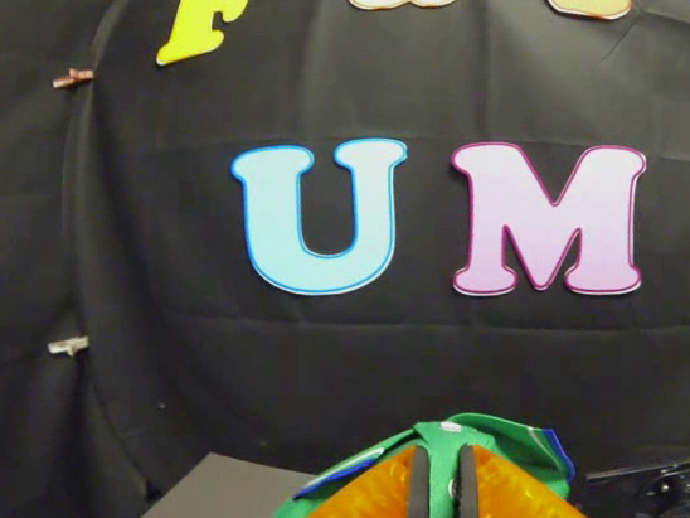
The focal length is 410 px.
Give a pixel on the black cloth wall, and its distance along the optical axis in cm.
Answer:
(440, 353), 75.7 cm

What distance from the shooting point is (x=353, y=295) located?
0.777 meters

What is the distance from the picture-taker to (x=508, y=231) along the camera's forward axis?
70.2 cm

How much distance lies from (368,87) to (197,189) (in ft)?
1.342

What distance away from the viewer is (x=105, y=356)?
91.1 cm

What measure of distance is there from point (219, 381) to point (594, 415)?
2.714ft

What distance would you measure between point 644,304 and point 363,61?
2.551 feet

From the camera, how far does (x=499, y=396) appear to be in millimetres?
737

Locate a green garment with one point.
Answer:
(503, 437)

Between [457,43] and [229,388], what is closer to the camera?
[457,43]

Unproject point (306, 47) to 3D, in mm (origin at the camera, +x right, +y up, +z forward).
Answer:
(-104, 482, 728)

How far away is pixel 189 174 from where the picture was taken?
814 millimetres

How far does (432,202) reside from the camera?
72.2 cm

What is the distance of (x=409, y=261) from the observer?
74.6 cm

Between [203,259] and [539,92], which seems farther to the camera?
[203,259]

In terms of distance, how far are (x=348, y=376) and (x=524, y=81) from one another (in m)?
0.743

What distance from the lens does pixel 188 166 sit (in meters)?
0.812

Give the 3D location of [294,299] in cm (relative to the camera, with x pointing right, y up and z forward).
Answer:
(-10.2, -8.8, 80.2)

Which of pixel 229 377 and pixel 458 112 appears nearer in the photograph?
pixel 458 112
